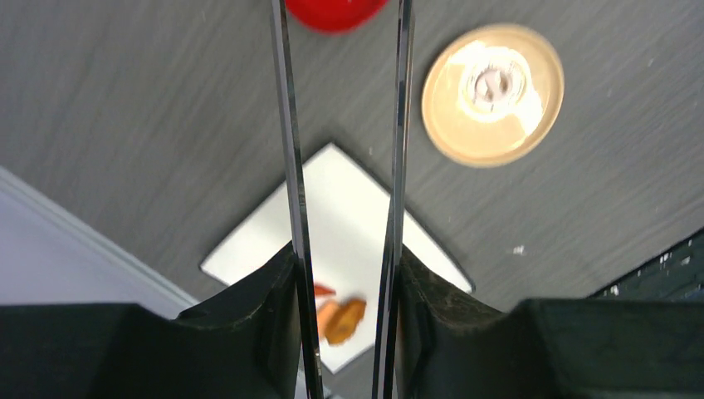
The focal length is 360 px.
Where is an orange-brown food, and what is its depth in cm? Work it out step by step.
Location: (340, 328)
Edges: (329, 342), (362, 299)
Size in the image = √((362 − 329)² + (342 − 299)²) = 54 px
True size ≈ 6.5 cm
Depth = focal length × true size ÷ size in the image = 360 × 6.5 ÷ 54 = 43.3 cm
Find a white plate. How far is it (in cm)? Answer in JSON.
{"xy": [345, 197], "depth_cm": 35.1}
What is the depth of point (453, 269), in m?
0.373
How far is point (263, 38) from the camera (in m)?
0.312
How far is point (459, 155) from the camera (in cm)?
32.4
